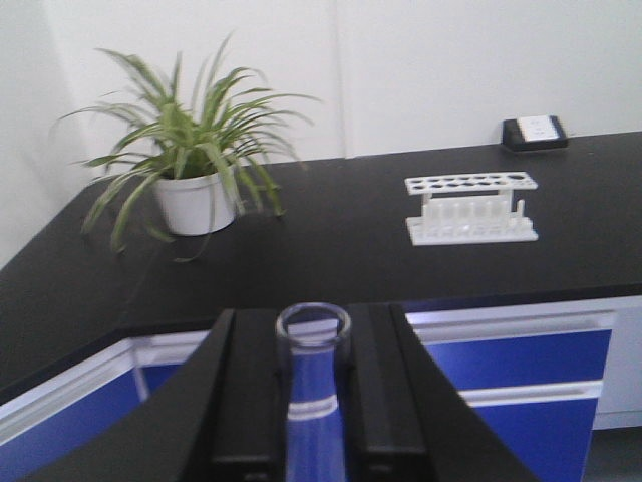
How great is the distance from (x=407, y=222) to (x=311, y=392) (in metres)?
0.89

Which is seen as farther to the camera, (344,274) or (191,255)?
(191,255)

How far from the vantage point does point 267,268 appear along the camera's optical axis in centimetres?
86.1

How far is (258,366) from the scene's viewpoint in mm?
95

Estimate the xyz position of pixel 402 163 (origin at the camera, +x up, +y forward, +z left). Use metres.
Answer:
(0.154, 1.316, -0.248)

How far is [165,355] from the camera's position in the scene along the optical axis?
80.3 centimetres

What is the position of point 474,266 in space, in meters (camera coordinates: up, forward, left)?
(-0.075, 0.814, -0.272)

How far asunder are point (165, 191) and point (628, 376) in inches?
49.62

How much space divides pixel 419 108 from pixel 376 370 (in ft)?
4.38

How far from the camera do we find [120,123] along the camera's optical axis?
1.33 metres

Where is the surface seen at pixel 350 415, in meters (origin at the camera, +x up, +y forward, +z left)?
(-0.034, 0.087, -0.007)

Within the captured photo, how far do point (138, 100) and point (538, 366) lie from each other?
1115mm

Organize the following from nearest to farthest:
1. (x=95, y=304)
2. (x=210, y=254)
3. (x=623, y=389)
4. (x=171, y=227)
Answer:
(x=95, y=304) → (x=210, y=254) → (x=171, y=227) → (x=623, y=389)

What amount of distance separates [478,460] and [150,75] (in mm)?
983

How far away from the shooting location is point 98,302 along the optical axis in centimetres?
80.1

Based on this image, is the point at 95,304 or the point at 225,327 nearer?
the point at 225,327

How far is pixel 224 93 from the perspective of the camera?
3.478 feet

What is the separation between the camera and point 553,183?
3.628 feet

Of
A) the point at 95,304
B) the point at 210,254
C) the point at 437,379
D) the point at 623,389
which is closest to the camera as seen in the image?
the point at 437,379

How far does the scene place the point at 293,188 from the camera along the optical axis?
1.20m

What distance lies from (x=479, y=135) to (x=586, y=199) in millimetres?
430

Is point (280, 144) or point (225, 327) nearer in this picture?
point (225, 327)

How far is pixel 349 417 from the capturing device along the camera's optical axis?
8.7 centimetres
